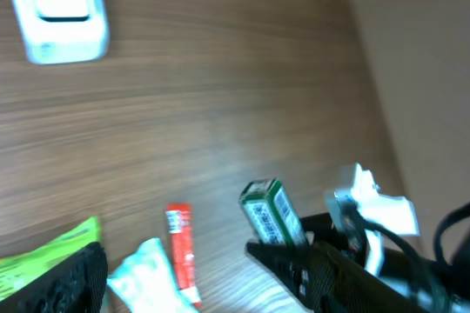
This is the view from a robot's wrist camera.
How long is it, the green box? 0.063 meters.
Give your best guess for how wide the green box is. 0.040 meters.
Tell me the distance from the camera to the green box. 0.241 meters.
